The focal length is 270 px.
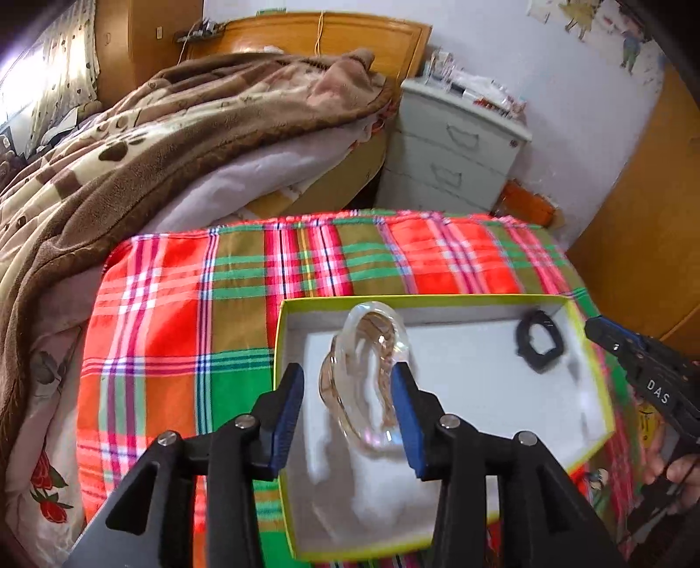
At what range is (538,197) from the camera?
830 mm

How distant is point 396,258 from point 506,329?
0.120 meters

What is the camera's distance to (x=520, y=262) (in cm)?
26.4

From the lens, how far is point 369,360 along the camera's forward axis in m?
0.179

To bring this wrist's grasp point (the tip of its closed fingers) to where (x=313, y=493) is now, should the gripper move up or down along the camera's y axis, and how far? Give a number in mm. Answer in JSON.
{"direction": "down", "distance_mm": 76}

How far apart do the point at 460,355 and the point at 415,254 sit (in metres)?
0.098

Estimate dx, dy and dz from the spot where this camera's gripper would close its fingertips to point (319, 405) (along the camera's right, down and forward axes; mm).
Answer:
(-16, 30, 27)

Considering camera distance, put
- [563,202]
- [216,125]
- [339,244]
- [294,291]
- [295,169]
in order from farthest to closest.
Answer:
[563,202] > [295,169] > [216,125] > [339,244] > [294,291]

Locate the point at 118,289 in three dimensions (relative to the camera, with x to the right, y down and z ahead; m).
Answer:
(-0.203, -0.010, 0.176)

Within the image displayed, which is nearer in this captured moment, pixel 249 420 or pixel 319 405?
pixel 249 420

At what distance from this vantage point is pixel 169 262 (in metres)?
0.193

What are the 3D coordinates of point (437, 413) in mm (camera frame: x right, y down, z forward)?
(31, 39, 83)

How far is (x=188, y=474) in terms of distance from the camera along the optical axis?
0.061 meters

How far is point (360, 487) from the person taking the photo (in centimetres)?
13.0

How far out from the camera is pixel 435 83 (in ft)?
1.837

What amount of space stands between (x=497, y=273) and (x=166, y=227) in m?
0.405

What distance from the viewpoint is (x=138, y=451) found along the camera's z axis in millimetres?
115

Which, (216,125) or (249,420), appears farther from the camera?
(216,125)

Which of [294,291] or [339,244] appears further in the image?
[339,244]

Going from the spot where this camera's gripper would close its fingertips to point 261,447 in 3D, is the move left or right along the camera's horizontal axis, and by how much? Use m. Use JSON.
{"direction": "left", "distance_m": 0.025}

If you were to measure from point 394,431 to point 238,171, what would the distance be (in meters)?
0.395

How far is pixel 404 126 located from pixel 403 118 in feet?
0.086

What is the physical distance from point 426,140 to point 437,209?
24.5 cm

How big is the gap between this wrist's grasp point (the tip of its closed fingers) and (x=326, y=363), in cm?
3.7

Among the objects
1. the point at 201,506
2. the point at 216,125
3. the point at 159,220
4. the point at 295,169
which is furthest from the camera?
the point at 295,169

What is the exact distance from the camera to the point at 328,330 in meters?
0.186

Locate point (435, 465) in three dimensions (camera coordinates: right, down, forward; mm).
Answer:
(26, 47, 64)
